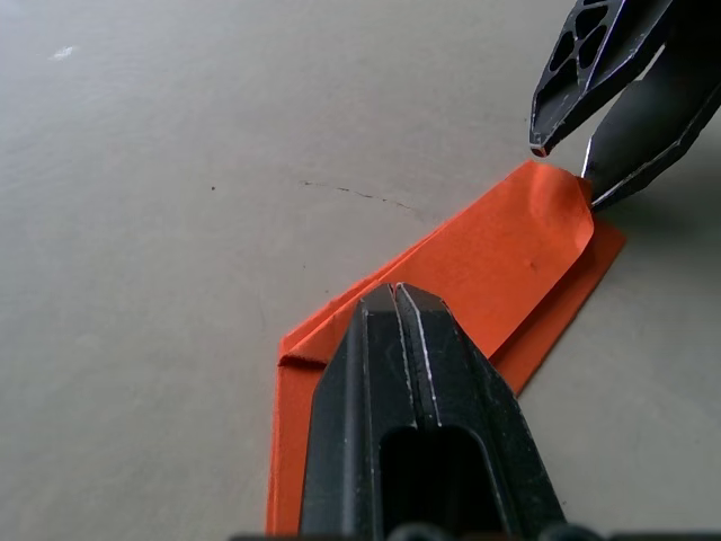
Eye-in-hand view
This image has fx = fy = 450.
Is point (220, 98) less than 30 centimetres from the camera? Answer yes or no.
yes
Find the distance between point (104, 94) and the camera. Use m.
I'd say 0.146 metres.
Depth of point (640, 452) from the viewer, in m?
Somewhere near 0.098 metres.
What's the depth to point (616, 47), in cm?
The depth is 11.7 centimetres.
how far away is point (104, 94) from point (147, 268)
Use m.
It comes to 0.077 metres.
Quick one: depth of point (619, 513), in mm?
I'd say 89 millimetres.
